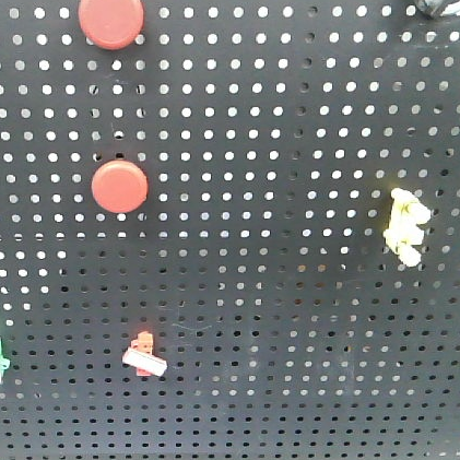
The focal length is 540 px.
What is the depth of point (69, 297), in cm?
43.5
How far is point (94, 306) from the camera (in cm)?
43.9
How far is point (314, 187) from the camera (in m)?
0.396
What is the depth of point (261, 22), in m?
0.348
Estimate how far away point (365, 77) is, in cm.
36.5
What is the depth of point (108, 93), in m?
0.364
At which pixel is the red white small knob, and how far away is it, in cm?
(140, 355), 44.6 cm
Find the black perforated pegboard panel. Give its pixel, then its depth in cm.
(57, 235), 41.0 cm
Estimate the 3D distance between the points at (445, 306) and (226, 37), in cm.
28.5
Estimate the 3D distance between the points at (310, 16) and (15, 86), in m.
0.200
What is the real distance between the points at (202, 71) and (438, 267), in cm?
24.7
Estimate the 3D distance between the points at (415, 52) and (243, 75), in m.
0.116
